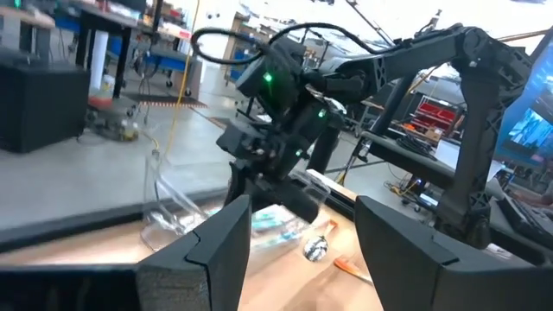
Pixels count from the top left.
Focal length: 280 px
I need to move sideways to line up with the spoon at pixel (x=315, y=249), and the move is 5.1 centimeters to the right.
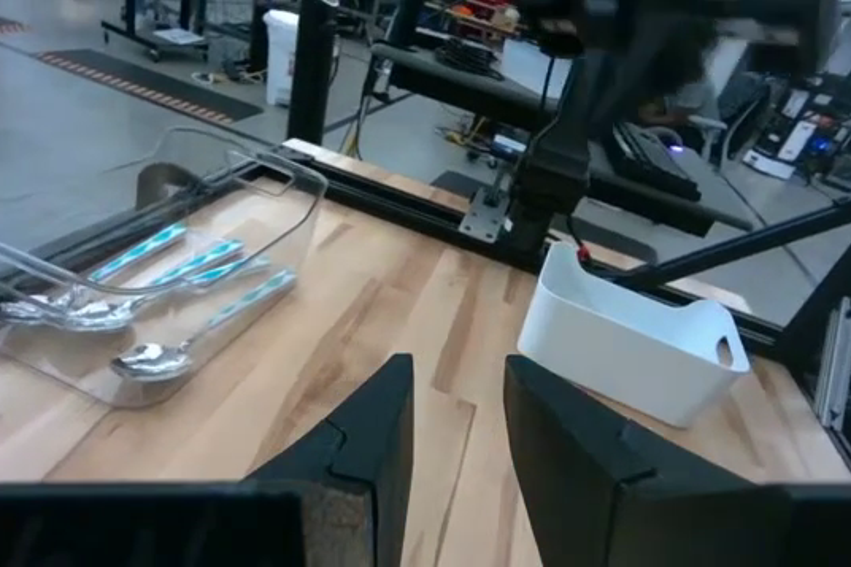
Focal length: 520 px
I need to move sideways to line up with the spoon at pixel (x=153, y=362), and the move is 20.3 centimeters to the left.
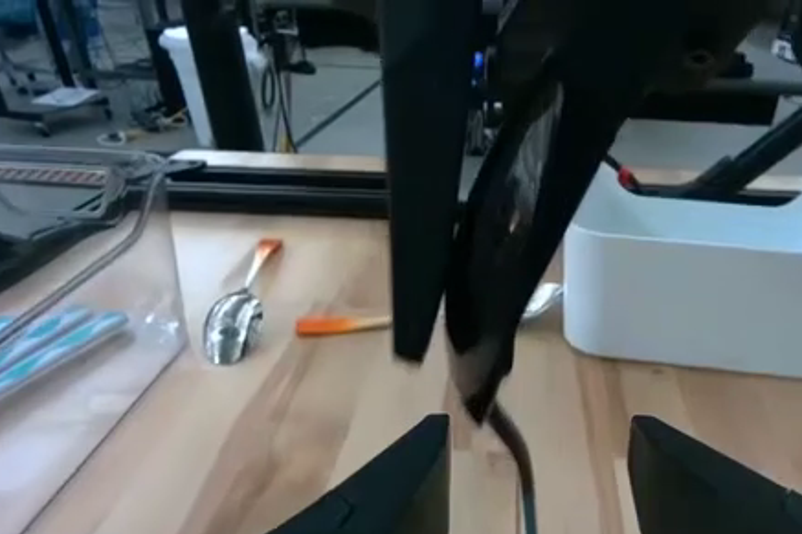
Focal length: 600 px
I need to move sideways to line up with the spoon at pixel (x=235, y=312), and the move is 16.8 centimeters to the left.
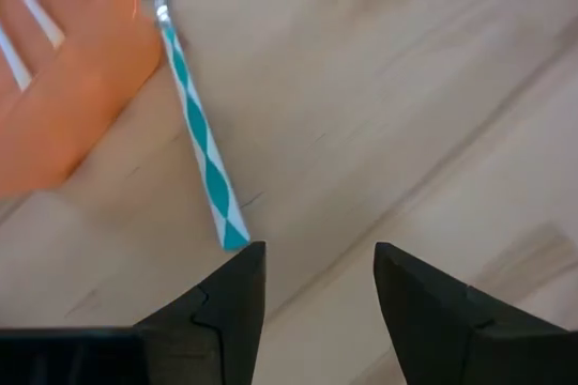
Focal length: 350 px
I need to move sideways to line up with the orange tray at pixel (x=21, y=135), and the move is 12.2 centimeters to the left.
